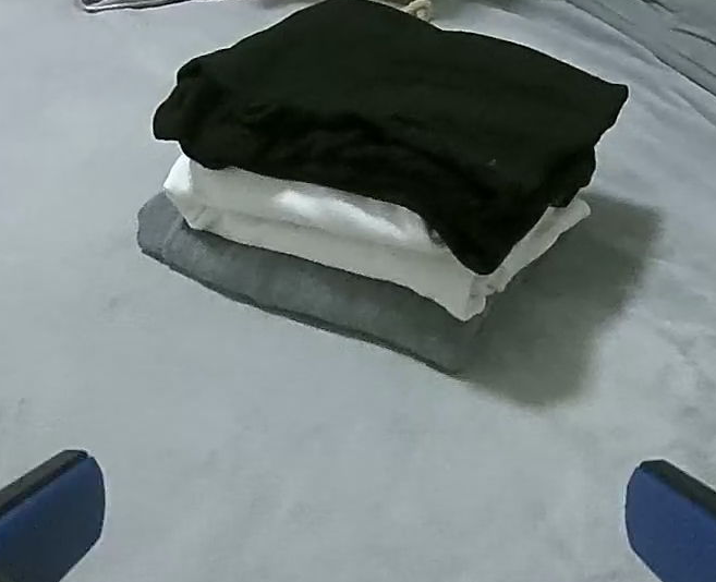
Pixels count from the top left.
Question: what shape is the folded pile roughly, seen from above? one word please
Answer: rectangular

Question: The flat grey garment seen at (312,295) is how far from the camera? Use inches.
Answer: about 14.8 inches

Question: Which is the far one, the spot at pixel (424,469) or the spot at pixel (87,300)?
Answer: the spot at pixel (87,300)

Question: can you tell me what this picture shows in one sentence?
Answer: a neat stack of folded fabric in black, white and grey sits on a pale grey sheet, with two blue gripper fingers poking in at the bottom corners.

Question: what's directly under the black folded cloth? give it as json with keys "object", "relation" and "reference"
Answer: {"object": "white folded cloth", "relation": "under", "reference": "black folded cloth"}

